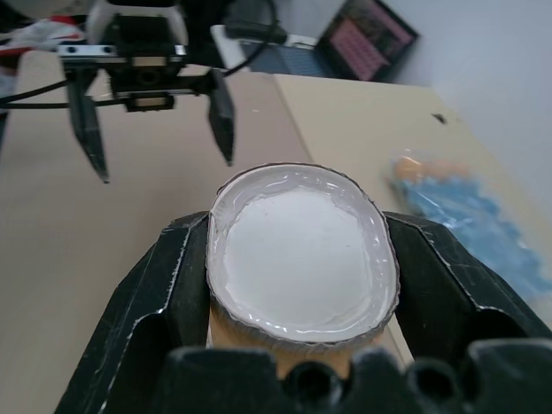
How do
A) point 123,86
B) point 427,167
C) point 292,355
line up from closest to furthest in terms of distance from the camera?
point 292,355
point 123,86
point 427,167

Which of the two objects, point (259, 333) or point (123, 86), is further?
point (123, 86)

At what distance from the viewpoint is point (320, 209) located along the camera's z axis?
10.2cm

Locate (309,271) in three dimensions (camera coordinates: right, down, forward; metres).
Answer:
(0.008, 0.016, 0.088)

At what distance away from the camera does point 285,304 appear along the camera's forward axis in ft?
0.267

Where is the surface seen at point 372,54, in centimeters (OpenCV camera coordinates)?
(25.6, -40.5, 92.7)

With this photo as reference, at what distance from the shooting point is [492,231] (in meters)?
0.472

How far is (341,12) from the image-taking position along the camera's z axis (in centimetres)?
104.6

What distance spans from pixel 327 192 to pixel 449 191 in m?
0.474

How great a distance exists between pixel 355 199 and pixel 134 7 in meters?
0.202

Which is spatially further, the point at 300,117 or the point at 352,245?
the point at 300,117

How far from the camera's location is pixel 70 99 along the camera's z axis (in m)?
0.201

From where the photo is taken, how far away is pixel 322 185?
10.6 centimetres

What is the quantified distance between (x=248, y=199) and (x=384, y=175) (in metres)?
0.494

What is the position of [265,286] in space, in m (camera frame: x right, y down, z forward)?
(-0.003, 0.019, 0.085)

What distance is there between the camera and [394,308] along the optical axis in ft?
0.257

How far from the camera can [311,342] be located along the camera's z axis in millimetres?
72

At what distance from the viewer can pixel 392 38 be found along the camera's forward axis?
89.3cm

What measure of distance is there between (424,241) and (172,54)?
0.685ft

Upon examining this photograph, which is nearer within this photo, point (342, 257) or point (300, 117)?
point (342, 257)

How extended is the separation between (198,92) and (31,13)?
15.3cm

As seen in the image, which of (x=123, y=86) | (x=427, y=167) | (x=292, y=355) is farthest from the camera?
(x=427, y=167)

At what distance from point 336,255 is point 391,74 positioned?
91.4 cm
